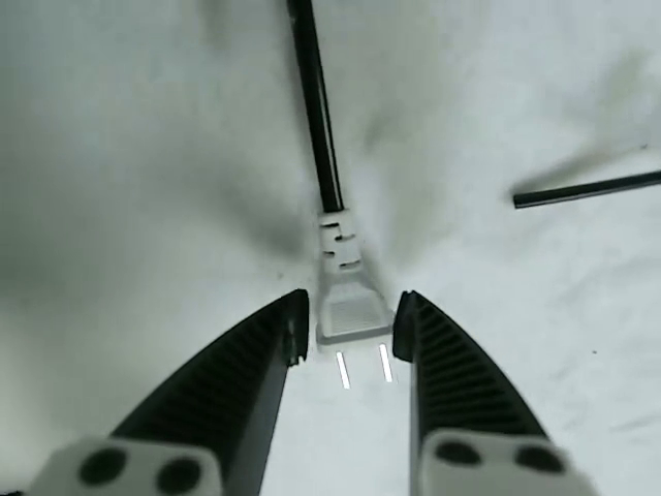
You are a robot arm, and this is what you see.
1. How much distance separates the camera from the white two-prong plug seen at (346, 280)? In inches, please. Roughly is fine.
5 inches
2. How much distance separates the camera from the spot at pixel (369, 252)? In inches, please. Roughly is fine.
5 inches
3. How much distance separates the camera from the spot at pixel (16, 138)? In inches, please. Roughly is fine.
5 inches
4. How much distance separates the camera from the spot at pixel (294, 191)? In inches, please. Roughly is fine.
5 inches
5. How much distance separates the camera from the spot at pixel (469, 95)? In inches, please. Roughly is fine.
5 inches
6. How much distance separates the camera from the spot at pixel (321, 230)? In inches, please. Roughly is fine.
5 inches
